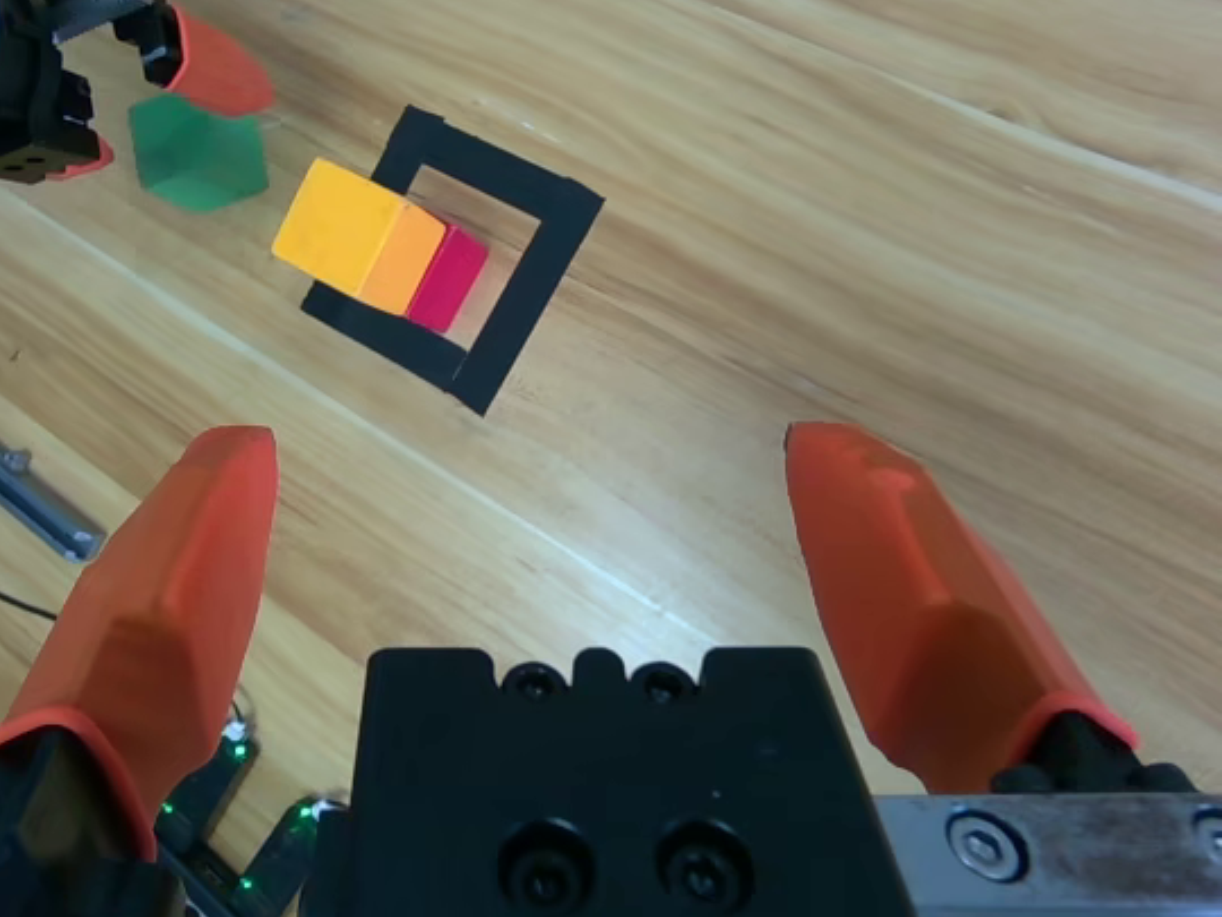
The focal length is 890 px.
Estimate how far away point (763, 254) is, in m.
0.34
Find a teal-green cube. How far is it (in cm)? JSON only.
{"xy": [198, 159], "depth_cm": 37.8}
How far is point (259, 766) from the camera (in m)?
0.39
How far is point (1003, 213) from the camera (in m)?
0.31
